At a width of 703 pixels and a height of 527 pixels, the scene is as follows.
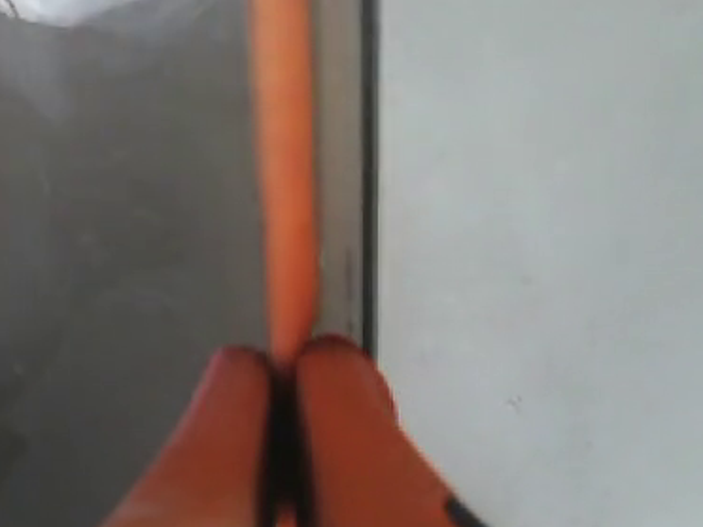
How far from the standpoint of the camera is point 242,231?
227mm

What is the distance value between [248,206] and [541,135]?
0.074 meters

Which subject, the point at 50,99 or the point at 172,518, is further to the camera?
the point at 50,99

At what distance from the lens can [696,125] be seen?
0.233 meters

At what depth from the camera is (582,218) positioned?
0.235 metres

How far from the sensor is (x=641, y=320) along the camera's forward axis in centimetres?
24.0

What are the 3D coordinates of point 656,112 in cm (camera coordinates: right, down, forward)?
(7.4, -3.7, 23.1)

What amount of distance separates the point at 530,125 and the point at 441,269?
41mm

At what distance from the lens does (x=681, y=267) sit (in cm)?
23.8

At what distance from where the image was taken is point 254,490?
8.5 cm

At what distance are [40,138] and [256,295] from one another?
2.57 inches

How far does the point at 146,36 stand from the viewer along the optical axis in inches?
8.51

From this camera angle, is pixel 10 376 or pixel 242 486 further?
pixel 10 376

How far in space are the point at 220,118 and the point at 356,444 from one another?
0.143m

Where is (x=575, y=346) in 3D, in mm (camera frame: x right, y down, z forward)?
(55, 20, 240)

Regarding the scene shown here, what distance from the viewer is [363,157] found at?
22.8cm

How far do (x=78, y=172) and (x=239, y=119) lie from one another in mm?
42

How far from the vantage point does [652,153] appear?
233 millimetres

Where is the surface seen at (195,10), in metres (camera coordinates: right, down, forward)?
(-0.037, -0.060, 0.215)

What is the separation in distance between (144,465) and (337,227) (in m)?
0.077

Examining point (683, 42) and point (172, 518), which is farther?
point (683, 42)
